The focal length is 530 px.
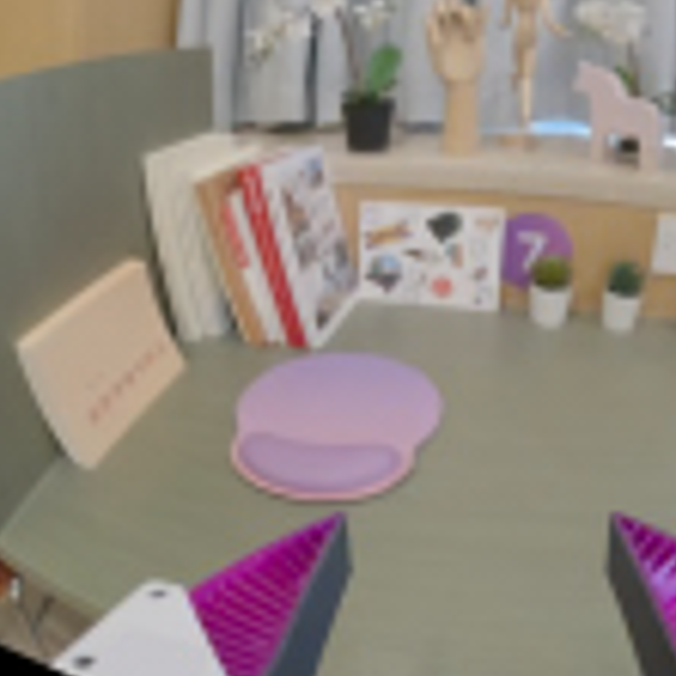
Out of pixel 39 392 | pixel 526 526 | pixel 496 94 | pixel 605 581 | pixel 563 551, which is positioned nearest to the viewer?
pixel 605 581

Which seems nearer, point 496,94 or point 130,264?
point 130,264

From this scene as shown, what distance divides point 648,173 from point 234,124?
897 mm

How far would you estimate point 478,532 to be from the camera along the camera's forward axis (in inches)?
16.64

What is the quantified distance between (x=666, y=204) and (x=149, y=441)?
2.406ft

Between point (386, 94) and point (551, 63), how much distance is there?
450mm

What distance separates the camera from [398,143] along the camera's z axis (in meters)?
0.850

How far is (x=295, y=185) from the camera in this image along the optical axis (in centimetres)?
66.9

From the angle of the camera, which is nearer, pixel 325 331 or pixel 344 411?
pixel 344 411

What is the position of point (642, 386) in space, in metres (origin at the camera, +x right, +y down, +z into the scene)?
(0.361, 0.063, 0.565)

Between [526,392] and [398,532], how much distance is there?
248 mm

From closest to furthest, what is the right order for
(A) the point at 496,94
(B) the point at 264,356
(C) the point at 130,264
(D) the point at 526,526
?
(D) the point at 526,526 → (C) the point at 130,264 → (B) the point at 264,356 → (A) the point at 496,94

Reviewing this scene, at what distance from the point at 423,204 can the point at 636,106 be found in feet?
1.151

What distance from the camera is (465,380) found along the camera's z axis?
2.038 feet

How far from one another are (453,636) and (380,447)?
0.681 ft

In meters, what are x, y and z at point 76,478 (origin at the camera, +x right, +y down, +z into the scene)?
(-0.299, 0.152, 0.521)

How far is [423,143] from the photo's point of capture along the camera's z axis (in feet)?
2.779

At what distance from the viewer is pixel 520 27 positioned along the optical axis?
71.7cm

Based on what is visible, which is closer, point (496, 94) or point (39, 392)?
point (39, 392)

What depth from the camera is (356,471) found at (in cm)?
48.1

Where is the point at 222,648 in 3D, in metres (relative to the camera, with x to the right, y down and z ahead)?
(-0.027, 0.061, 0.092)

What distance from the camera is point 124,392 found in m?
0.600

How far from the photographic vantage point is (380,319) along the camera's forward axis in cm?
76.6
